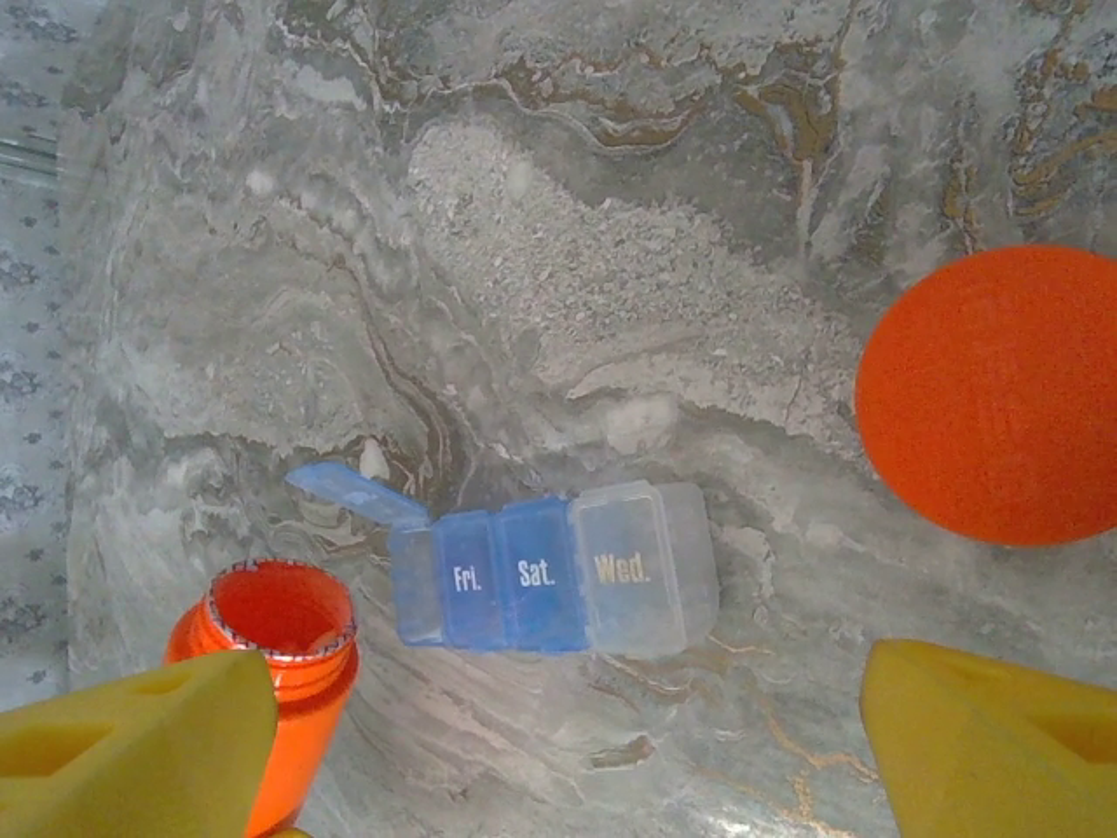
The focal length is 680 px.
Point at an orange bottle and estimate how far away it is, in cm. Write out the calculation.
Pixel: (285, 610)
Opposite edges: (230, 568), (319, 761)
Span in the image = √((319 − 230)² + (761 − 568)²) = 213 px
Actual span ≈ 6.2 cm
Distance from the camera = focal length × actual span ÷ span in the image = 680 × 6.2 ÷ 213 = 19.8 cm
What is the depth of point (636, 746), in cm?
18.7
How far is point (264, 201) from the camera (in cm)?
34.9
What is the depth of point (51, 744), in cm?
7.1
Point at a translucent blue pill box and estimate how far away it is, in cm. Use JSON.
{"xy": [603, 571], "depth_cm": 16.6}
